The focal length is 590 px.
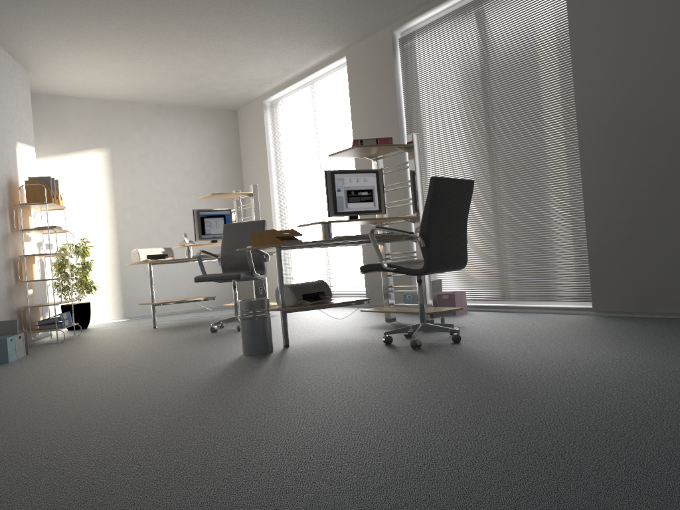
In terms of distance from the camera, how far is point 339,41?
6.53 meters

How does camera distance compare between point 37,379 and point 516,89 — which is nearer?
point 37,379

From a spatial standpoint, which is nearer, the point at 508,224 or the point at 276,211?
the point at 508,224

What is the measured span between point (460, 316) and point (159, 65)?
448cm

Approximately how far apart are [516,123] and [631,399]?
3402mm

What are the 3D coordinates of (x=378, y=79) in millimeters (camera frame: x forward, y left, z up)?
(6397, -415, 1908)

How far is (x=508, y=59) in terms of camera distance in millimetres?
5109

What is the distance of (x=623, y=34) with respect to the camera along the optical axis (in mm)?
4222

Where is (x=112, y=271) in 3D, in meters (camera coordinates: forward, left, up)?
(7.87, 3.04, -0.22)

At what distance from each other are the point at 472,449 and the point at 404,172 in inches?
183

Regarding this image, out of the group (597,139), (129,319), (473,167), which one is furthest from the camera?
(129,319)

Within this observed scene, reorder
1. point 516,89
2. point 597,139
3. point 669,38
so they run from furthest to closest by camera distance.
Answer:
1. point 516,89
2. point 597,139
3. point 669,38

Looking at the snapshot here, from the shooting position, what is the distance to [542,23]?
190 inches

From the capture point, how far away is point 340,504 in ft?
4.77

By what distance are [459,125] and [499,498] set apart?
15.2ft

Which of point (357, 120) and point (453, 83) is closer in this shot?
point (453, 83)

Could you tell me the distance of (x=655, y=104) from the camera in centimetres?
408

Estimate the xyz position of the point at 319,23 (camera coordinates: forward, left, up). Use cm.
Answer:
(598, 21, 235)

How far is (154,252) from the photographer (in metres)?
6.62

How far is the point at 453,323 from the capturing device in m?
4.76

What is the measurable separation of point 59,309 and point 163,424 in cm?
584

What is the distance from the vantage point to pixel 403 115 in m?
6.22

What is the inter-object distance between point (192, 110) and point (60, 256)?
2.98 m
